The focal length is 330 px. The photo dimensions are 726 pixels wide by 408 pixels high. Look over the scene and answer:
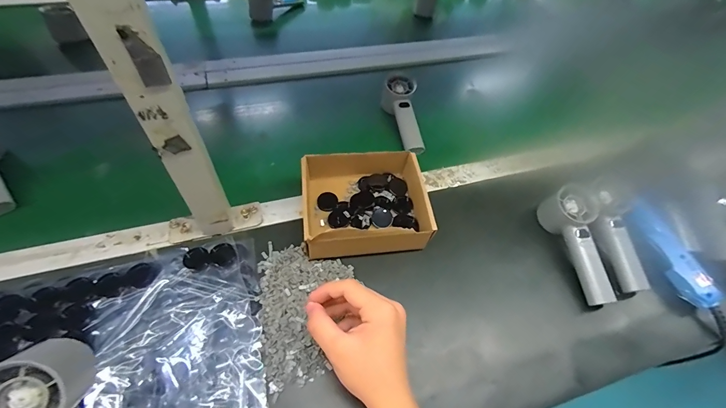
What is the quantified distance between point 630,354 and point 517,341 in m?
0.125

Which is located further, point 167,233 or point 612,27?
point 612,27

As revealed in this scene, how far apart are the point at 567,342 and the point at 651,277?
0.577 feet

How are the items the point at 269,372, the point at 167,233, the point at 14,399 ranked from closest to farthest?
the point at 14,399 → the point at 269,372 → the point at 167,233

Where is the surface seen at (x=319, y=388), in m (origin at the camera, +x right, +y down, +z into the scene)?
(-0.047, 0.200, 0.363)

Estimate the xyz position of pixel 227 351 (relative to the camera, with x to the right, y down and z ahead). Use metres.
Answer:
(-0.148, 0.161, 0.365)

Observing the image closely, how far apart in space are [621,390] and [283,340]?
47.83 inches

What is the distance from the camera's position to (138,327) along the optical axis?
372mm

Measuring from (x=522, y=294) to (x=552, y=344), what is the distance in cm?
6.6

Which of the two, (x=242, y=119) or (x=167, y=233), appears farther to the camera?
(x=242, y=119)

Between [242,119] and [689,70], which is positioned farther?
[689,70]

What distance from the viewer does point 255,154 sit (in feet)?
1.852

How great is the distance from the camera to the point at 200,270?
0.414 meters

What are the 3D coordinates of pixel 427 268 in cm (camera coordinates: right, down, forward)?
(8.8, 8.9, 45.6)

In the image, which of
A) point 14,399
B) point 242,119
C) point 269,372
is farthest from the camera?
point 242,119

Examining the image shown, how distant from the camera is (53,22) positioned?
0.655m

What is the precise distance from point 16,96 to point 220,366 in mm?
641

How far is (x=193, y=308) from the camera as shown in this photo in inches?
15.26

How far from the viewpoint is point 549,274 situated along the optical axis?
18.02 inches

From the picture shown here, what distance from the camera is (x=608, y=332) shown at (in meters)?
0.407

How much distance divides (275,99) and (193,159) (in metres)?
0.354

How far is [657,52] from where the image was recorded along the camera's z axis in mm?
1179

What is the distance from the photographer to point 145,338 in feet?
1.209
